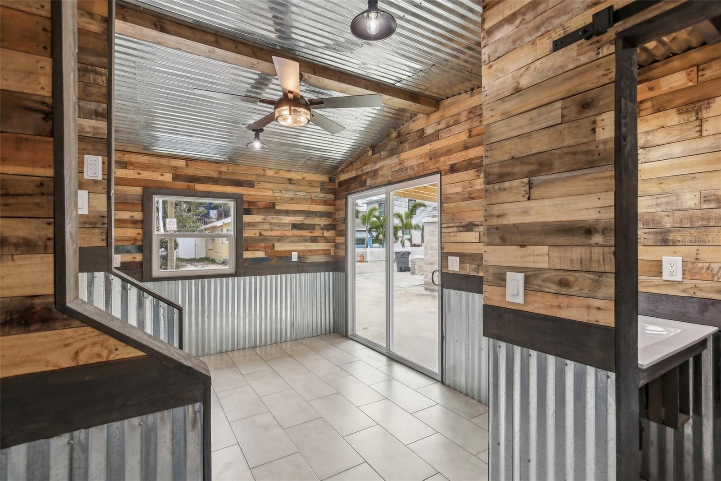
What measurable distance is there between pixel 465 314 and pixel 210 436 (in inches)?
112

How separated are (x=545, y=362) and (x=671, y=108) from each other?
1.81 m

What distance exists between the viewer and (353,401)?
3.38 metres

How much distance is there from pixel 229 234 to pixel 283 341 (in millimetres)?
1821

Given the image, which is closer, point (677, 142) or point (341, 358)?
point (677, 142)

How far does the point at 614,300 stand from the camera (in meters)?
1.41

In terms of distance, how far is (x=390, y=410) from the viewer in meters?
3.20

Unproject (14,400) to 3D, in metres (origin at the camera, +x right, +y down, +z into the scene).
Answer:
(-0.91, 0.42, 0.91)

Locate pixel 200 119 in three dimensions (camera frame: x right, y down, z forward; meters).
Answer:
(-1.72, -1.29, 3.70)

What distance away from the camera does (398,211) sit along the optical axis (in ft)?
15.0

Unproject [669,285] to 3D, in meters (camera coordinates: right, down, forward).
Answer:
(1.94, 0.28, 2.16)

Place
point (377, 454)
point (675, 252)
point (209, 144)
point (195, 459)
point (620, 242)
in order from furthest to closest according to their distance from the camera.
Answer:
point (209, 144), point (377, 454), point (675, 252), point (620, 242), point (195, 459)

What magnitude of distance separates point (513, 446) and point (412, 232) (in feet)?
9.29

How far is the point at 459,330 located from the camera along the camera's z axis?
356 centimetres

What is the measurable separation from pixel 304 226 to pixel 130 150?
8.23ft

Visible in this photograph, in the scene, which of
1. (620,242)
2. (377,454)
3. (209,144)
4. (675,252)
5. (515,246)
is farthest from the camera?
(209,144)

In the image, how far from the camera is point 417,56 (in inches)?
112

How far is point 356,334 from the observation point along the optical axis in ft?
17.7

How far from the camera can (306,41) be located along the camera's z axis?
264 cm

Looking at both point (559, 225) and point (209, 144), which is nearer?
point (559, 225)

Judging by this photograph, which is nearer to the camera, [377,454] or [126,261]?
[377,454]

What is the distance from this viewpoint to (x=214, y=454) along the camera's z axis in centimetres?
258

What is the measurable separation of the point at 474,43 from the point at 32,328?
303 cm
